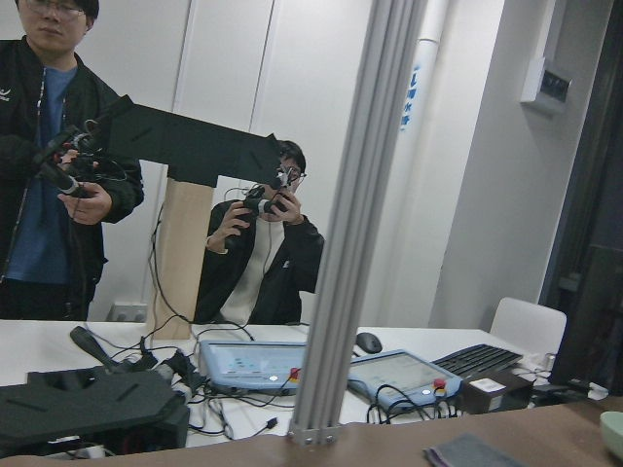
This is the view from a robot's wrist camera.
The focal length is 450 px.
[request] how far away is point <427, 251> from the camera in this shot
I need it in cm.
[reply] 258.2 cm.
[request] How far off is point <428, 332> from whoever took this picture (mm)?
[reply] 1682 mm.
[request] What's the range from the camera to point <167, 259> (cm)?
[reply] 108.9 cm.
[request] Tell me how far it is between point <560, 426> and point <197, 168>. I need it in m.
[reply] 0.938 m.
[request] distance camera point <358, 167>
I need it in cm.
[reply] 57.5 cm.
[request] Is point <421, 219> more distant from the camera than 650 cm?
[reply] No.
